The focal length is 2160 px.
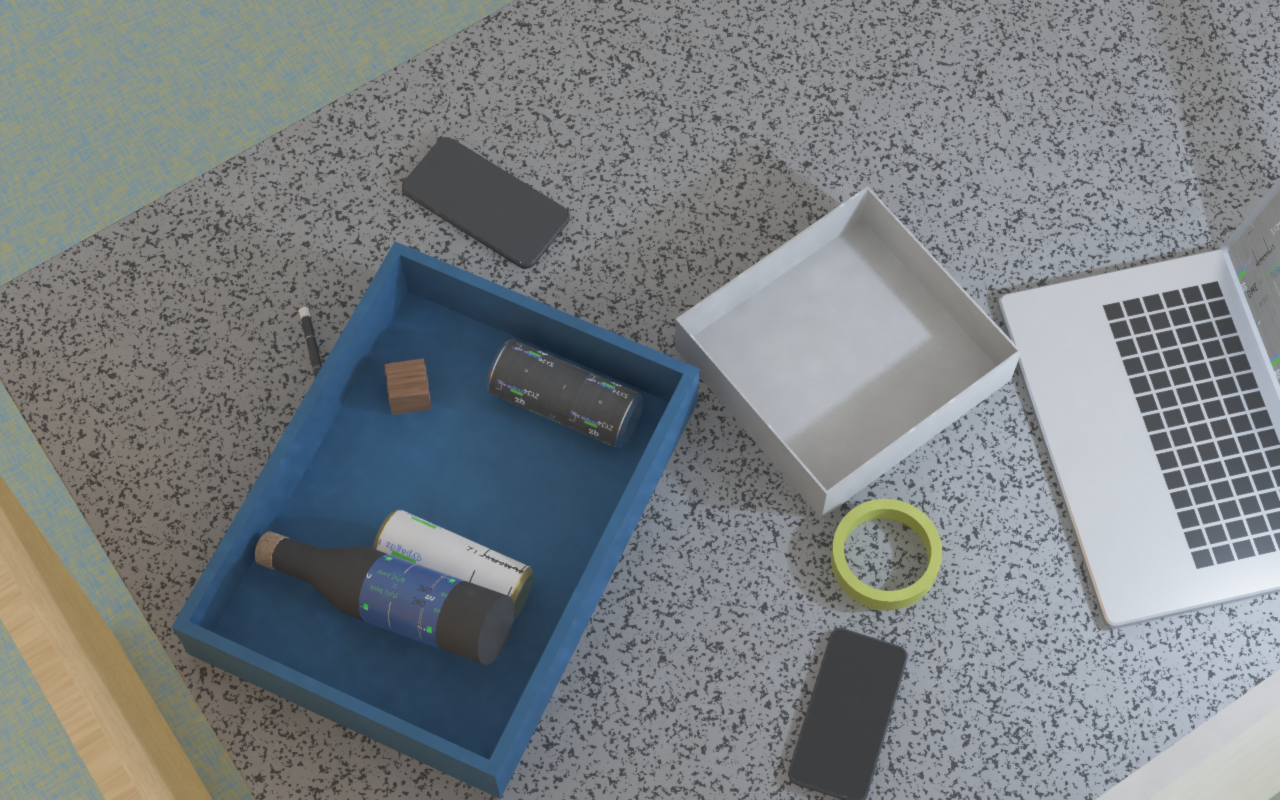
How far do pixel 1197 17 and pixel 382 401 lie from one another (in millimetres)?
885

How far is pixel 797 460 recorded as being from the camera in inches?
73.59

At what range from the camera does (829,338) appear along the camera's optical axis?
198.0 cm

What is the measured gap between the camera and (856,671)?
184.5 centimetres

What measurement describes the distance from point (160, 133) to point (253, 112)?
0.135 m

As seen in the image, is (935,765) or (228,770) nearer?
(935,765)

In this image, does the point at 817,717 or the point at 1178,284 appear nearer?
the point at 817,717

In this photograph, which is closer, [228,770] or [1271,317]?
[1271,317]

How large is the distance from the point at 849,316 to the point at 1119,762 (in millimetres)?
468

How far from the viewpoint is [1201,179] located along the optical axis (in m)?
2.052

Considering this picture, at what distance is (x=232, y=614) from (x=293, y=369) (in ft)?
0.782

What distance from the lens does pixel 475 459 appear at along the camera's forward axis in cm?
193.1

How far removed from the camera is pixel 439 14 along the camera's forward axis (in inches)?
124.99

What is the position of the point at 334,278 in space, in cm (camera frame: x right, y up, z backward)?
(-28.4, 11.3, -200.9)

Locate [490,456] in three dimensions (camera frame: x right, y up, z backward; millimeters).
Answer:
(-134, -51, -1932)

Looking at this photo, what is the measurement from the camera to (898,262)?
2.013 meters

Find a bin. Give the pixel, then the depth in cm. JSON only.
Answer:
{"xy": [845, 350], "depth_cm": 197.5}

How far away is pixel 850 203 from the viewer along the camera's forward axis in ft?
6.494
